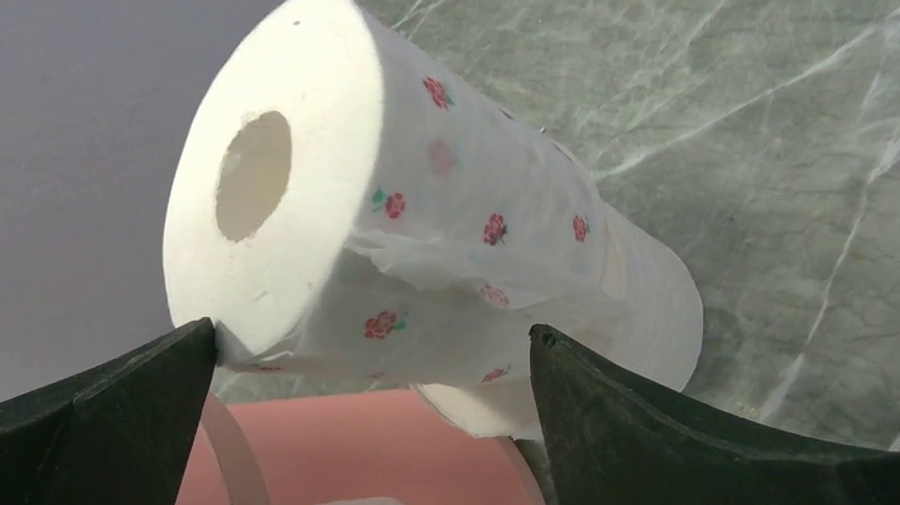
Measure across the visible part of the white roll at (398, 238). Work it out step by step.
True size ≈ 8.8 cm
Edge pixels: (303, 372), (494, 104)
Apparent size = sqrt((494 - 303)^2 + (372 - 104)^2) = 329 px
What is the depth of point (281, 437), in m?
0.415
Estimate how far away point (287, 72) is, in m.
0.140
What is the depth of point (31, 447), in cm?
7.5
